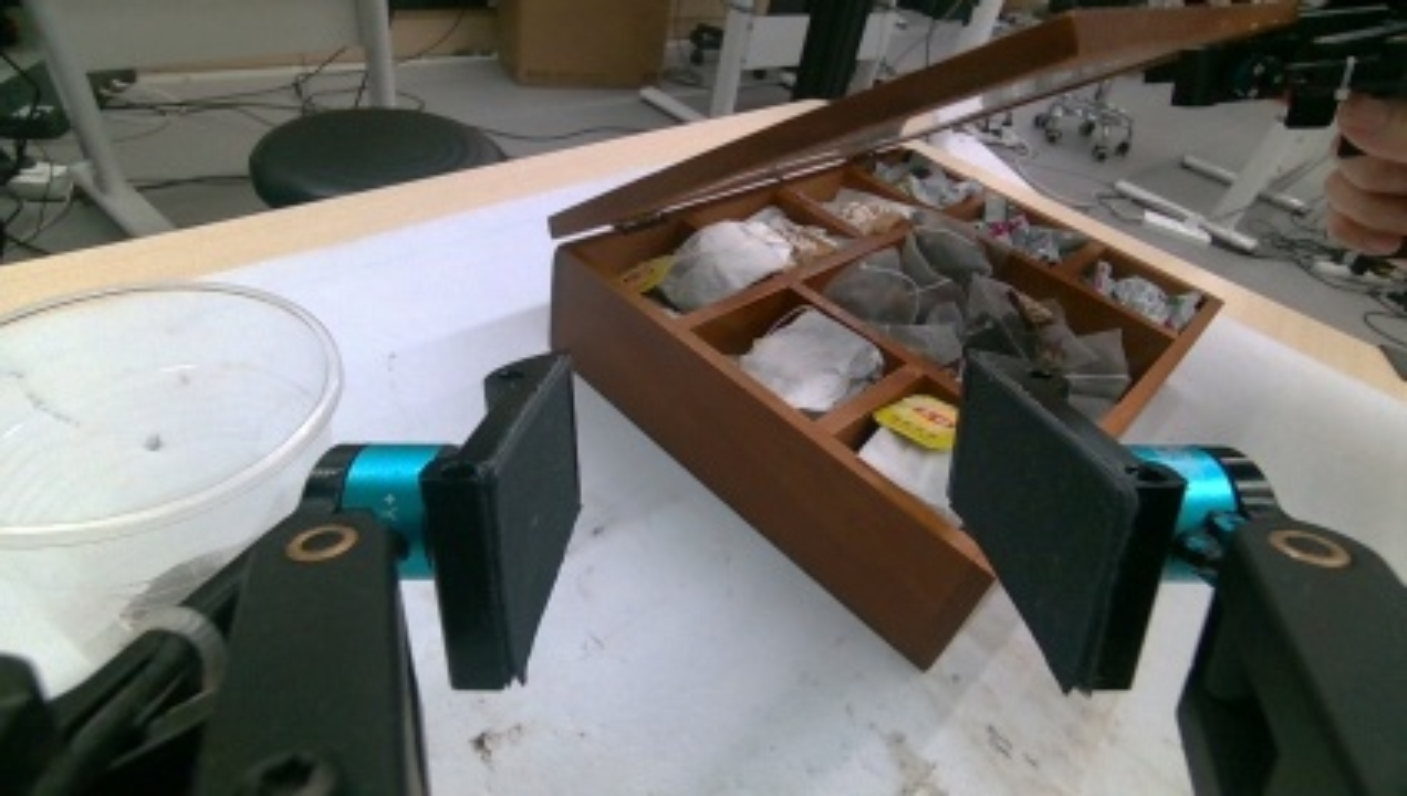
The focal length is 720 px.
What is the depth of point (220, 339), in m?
0.16
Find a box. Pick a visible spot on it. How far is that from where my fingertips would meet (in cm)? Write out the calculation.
Where the fingertips would meet: at (768, 410), depth ≈ 11.2 cm
Box: at (589, 41), depth ≈ 238.6 cm
Forward = object depth − fingertip depth = 238.6 − 11.2 = 227.4 cm
Right of the fingertips ≈ -39.3 cm
Down from the fingertips ≈ -118.9 cm
Total distance = √(forward² + right² + down²) = √(227.4² + (-39.3)² + (-118.9)²) = 259.6 cm
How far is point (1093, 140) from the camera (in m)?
3.01
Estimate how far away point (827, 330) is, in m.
0.26
